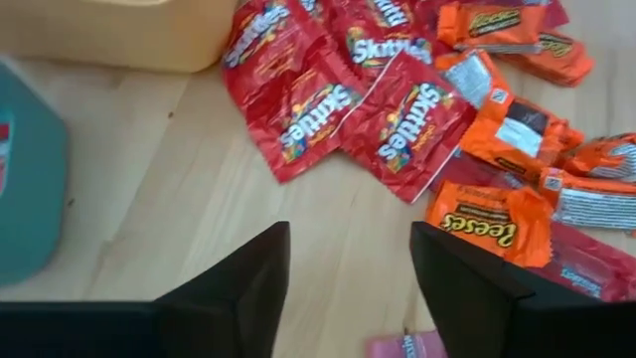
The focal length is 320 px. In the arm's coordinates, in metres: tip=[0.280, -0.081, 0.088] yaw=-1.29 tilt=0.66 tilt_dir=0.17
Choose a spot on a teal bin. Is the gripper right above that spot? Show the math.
Teal bin: at (29, 179)
Spot straight below the gripper: (325, 259)
Offset right in the image ≈ -0.163 m
Offset up in the image ≈ 0.040 m
Image right, in the arm's axes = (cos(yaw), sin(yaw)) = (cos(-1.29), sin(-1.29)) = (0.277, -0.961)
Image up, in the arm's axes = (-sin(yaw), cos(yaw)) = (0.961, 0.277)
Move = offset right * image right + offset up * image up = -0.163 * (0.277, -0.961) + 0.040 * (0.961, 0.277) = (-0.007, 0.168) m
Goal = tip + move = (0.280, -0.081) + (-0.007, 0.168) = (0.273, 0.087) m
Distance to move = sqrt((-0.007)^2 + 0.168^2) = 0.168 m
Lined up (within 0.02 m)? 0.168 >= 0.02, so no
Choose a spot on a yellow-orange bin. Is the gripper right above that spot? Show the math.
Yellow-orange bin: at (109, 36)
Spot straight below the gripper: (325, 259)
Offset right in the image ≈ -0.130 m
Offset up in the image ≈ 0.124 m
Image right, in the arm's axes = (cos(yaw), sin(yaw)) = (cos(-1.29), sin(-1.29)) = (0.277, -0.961)
Image up, in the arm's axes = (-sin(yaw), cos(yaw)) = (0.961, 0.277)
Move = offset right * image right + offset up * image up = -0.130 * (0.277, -0.961) + 0.124 * (0.961, 0.277) = (0.083, 0.159) m
Goal = tip + move = (0.280, -0.081) + (0.083, 0.159) = (0.363, 0.078) m
Distance to move = sqrt(0.083^2 + 0.159^2) = 0.179 m
Lined up (within 0.02 m)? 0.179 >= 0.02, so no
